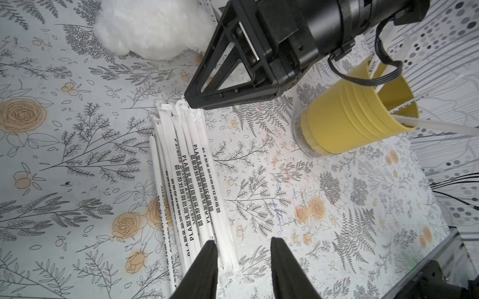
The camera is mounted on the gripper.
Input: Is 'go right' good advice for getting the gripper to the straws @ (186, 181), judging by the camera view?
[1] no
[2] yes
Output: [1] no
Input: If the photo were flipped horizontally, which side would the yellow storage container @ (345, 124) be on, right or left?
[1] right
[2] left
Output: [2] left
